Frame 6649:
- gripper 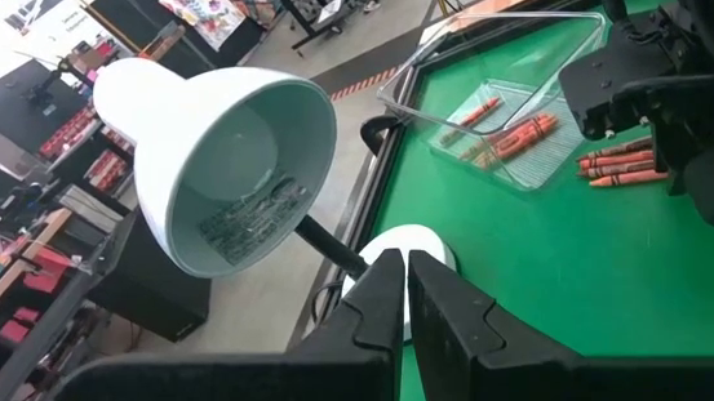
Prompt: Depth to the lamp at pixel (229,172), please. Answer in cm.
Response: 24.0

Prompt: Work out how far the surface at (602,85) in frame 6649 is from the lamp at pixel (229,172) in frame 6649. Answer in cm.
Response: 22.6

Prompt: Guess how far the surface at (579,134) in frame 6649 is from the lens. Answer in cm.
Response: 41.6

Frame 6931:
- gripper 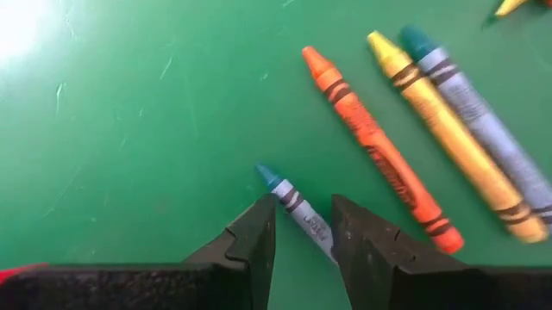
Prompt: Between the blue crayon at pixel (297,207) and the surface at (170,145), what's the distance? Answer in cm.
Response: 6.1

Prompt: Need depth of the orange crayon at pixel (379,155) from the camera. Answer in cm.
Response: 10.2

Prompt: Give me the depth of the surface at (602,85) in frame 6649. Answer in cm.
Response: 24.3

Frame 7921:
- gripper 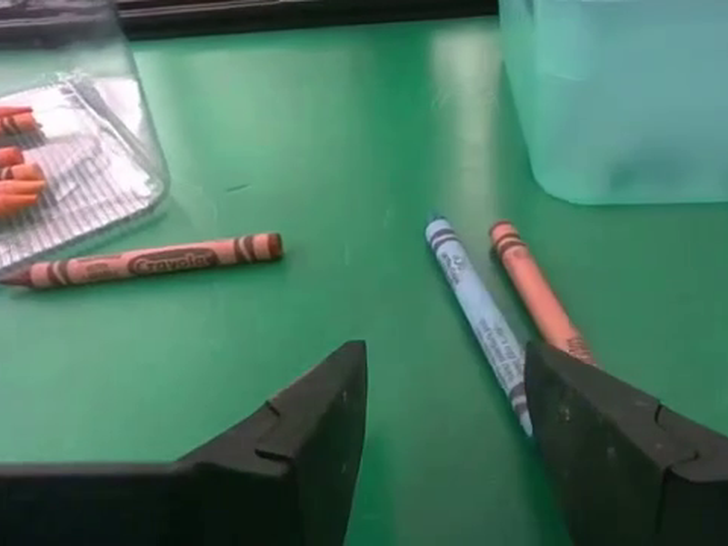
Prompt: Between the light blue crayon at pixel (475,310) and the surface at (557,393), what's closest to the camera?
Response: surface at (557,393)

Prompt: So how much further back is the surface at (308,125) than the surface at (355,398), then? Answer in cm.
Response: 14.9

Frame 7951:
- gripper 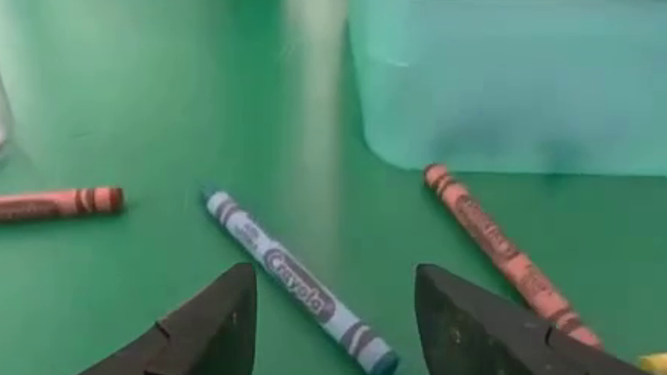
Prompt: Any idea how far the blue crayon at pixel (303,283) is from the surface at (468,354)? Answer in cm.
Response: 6.5

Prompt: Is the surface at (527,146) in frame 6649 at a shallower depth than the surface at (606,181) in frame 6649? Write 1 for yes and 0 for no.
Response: 0

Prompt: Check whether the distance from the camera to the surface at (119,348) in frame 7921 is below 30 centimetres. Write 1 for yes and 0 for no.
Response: 1

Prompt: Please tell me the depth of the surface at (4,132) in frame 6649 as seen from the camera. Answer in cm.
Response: 245.6

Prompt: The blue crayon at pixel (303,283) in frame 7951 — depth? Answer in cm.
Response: 13.9

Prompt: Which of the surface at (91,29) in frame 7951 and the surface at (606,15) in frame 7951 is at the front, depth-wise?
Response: surface at (606,15) in frame 7951

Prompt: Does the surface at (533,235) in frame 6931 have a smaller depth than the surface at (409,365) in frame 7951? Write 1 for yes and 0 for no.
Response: 1

